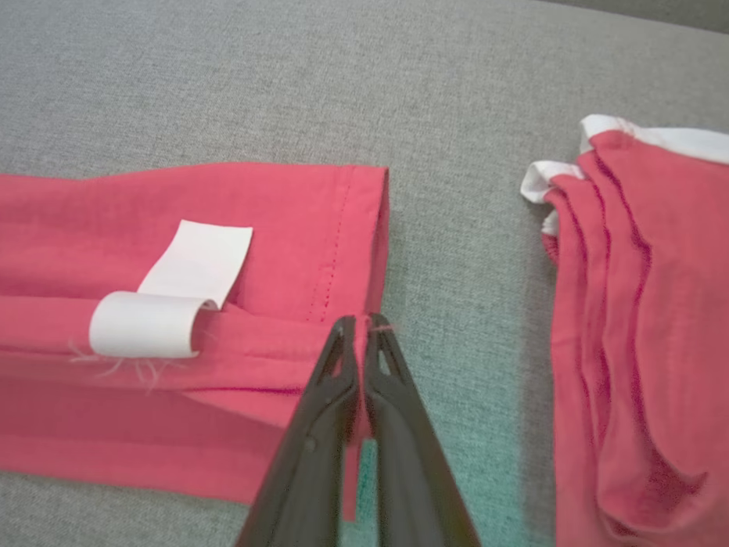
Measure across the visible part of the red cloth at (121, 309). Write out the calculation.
Actual span ≈ 11.1 cm
Edges: (121, 175), (121, 484)
Apparent span = 484 - 175 = 309 px
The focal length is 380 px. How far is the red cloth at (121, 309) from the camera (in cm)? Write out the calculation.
Distance from the camera = focal length × actual span / apparent span = 380 × 11.1 / 309 = 13.7 cm
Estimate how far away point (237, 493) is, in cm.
12.5
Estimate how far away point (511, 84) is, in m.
0.175
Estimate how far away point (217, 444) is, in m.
0.126
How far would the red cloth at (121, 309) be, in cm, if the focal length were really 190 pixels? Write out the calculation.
Distance from the camera = focal length × actual span / apparent span = 190 × 11.1 / 309 = 6.8 cm
